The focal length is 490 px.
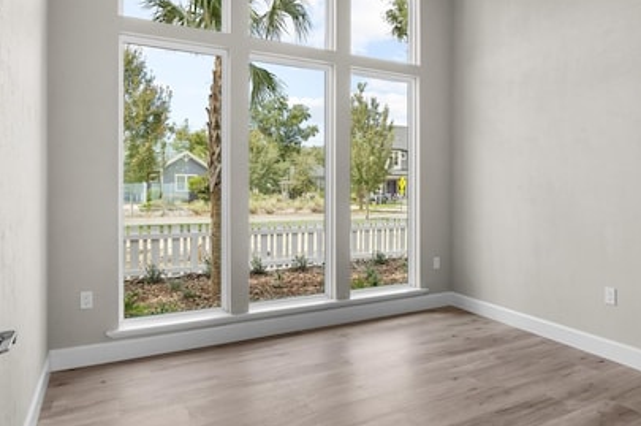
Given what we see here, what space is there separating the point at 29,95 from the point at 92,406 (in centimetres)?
164

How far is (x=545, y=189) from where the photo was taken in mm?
3708

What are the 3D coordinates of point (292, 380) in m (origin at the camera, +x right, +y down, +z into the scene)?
(-0.16, 1.00, 3.05)

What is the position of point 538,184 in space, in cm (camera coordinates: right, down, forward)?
(173, -23, 376)

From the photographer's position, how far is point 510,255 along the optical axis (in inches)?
160

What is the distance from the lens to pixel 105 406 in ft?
9.14

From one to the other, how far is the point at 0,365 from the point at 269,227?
2366 mm

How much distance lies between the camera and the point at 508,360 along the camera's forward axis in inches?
130

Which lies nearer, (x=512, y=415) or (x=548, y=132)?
(x=512, y=415)

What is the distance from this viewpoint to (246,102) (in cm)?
376

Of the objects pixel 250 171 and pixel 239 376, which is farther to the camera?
pixel 250 171

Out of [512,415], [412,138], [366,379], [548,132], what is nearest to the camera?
[512,415]

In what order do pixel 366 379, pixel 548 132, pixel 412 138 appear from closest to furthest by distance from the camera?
pixel 366 379
pixel 548 132
pixel 412 138

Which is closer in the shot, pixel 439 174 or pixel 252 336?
pixel 252 336

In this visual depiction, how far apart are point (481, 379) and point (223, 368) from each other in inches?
64.0

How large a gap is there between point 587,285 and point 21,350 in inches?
133

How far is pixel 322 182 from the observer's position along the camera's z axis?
4.23 meters

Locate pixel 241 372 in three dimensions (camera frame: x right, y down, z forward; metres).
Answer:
(-0.49, 0.99, 3.19)

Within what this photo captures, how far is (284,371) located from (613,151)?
2.62m

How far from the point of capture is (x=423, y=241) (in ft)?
15.1

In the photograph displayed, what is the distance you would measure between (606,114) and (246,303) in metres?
2.94

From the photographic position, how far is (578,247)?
11.4 feet

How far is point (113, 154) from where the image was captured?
3.39m
